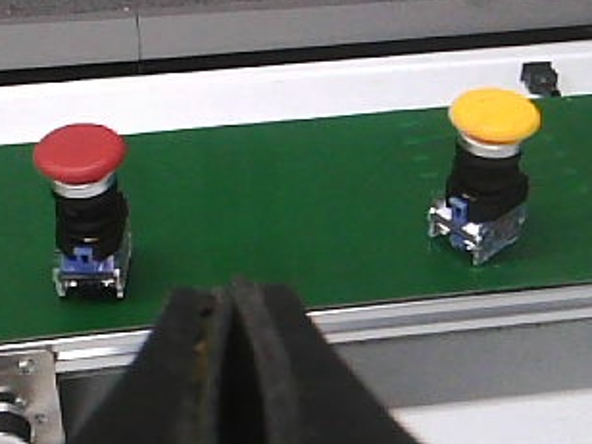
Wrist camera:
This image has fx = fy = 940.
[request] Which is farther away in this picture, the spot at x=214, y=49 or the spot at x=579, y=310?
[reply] The spot at x=214, y=49
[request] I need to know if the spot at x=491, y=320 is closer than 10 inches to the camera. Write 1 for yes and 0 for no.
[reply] 0
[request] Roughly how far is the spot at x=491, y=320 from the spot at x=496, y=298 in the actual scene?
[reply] Roughly 0.5 inches
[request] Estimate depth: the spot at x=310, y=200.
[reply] Roughly 18.9 inches
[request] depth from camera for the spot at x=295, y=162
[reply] Roughly 19.8 inches
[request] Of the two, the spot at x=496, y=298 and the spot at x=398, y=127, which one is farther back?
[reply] The spot at x=398, y=127
